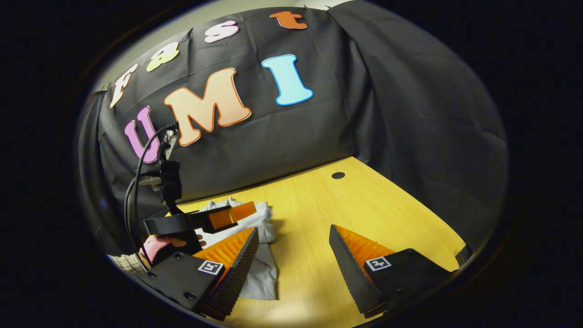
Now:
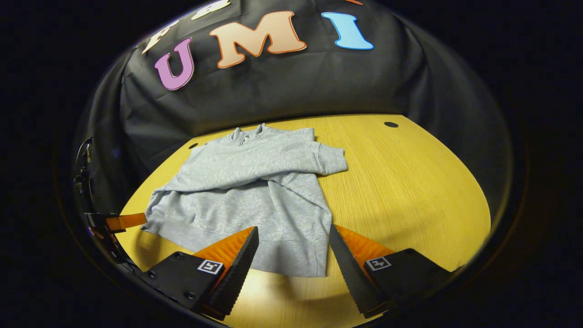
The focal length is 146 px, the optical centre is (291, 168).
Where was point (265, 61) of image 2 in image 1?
[219, 135]
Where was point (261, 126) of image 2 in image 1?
[227, 199]
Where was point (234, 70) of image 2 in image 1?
[194, 147]
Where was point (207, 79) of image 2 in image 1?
[174, 154]
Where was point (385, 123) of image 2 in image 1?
[333, 175]
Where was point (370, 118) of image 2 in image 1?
[319, 172]
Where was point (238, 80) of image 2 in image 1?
[200, 156]
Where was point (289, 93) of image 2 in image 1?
[244, 164]
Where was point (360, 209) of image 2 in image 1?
[300, 268]
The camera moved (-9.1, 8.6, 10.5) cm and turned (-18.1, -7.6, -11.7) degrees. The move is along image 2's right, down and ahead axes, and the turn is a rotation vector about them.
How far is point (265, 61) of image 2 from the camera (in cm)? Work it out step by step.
Same point in image 1: (219, 135)
Lens distortion: too large to triangulate
Depth by eye ≈ 42.4 cm
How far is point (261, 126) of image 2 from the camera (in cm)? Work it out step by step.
Same point in image 1: (227, 199)
Lens distortion: too large to triangulate
Depth by eye ≈ 50.4 cm
